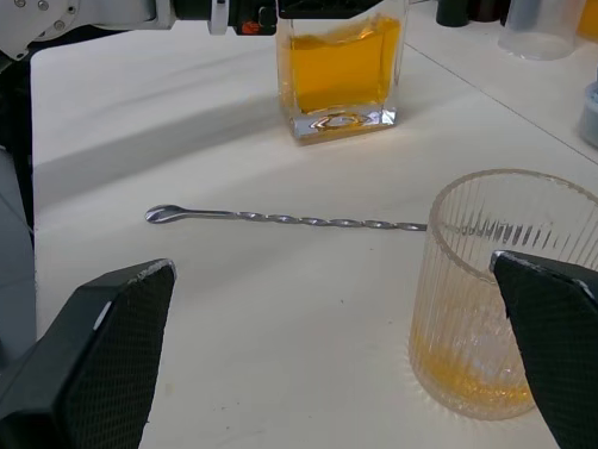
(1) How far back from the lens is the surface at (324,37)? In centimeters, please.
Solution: Roughly 33.1 cm
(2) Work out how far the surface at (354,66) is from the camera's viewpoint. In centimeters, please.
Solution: Roughly 34.9 cm
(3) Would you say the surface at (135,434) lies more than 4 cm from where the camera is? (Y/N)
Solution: Y
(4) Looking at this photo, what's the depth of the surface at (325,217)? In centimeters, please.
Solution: Roughly 32.2 cm
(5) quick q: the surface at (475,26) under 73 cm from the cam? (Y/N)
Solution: Y
